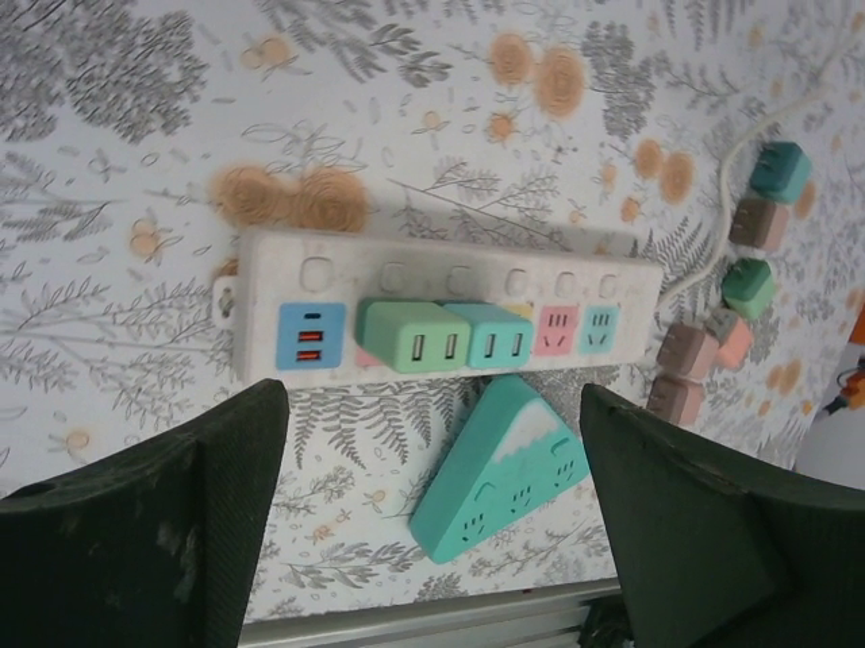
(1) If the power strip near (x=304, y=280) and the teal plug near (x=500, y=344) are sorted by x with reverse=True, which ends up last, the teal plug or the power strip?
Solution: the power strip
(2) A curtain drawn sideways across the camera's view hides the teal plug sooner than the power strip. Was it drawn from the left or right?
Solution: right
